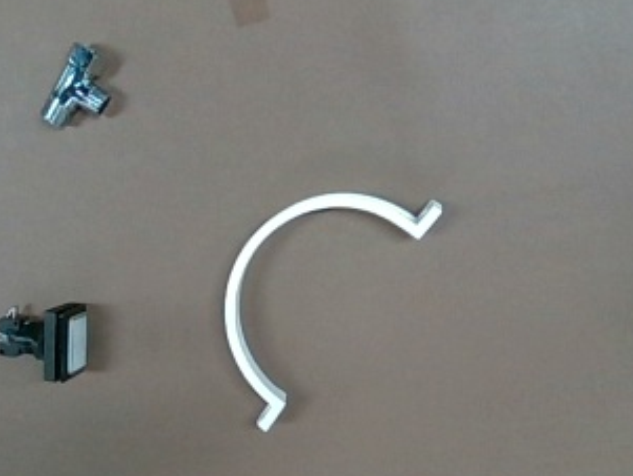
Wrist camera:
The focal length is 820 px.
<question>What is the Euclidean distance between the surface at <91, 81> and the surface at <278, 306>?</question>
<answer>21 centimetres.</answer>
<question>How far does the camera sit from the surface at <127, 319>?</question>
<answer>59 centimetres.</answer>
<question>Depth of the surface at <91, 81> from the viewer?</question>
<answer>56 centimetres.</answer>
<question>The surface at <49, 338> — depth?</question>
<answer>56 centimetres.</answer>
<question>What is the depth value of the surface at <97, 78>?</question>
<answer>57 centimetres.</answer>
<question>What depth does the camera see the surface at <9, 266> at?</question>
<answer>58 centimetres.</answer>
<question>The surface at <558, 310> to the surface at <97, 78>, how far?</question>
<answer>36 centimetres.</answer>
